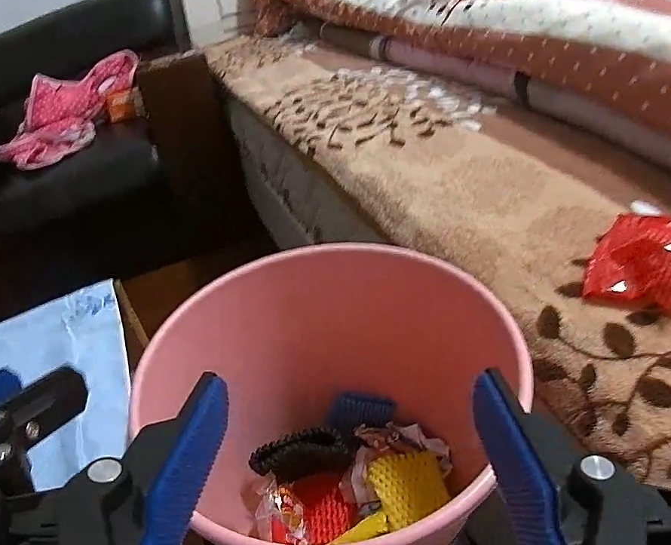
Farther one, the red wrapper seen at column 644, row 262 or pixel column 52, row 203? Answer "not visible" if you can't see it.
pixel column 52, row 203

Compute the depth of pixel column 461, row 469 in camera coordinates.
354 millimetres

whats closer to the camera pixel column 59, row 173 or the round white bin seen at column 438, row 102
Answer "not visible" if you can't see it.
not visible

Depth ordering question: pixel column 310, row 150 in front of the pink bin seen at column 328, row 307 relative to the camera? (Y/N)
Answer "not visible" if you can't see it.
N

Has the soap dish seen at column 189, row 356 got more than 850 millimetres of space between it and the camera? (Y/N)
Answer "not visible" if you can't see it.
not visible

